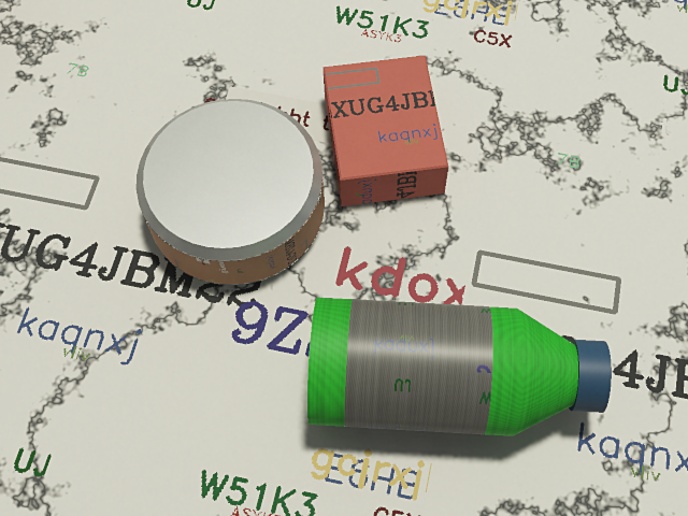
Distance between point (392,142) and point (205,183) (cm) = 9
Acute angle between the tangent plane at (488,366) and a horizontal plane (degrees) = 16
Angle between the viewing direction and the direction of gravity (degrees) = 25
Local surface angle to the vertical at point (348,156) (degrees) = 90
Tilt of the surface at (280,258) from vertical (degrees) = 0
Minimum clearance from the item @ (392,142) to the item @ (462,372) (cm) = 6
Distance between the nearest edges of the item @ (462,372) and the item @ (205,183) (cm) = 3
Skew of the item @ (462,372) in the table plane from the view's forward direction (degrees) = 84
